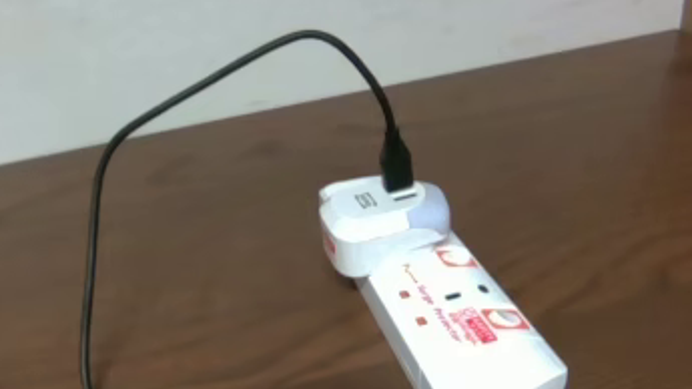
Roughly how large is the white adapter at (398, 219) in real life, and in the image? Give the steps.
Actual span: about 6.9 cm
Endpoints: (324, 235), (448, 210)
Apparent span = sqrt((448 - 324)^2 + (235 - 210)^2) = 126 px
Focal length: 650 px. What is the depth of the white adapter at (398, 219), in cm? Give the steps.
Distance = focal length * actual span / apparent span = 650 * 6.9 / 126 = 35.6 cm
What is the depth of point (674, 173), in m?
0.456
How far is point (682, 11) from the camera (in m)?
0.672
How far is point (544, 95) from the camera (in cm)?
58.8
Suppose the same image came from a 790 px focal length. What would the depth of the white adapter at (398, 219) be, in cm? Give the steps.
Distance = focal length * actual span / apparent span = 790 * 6.9 / 126 = 43.3 cm
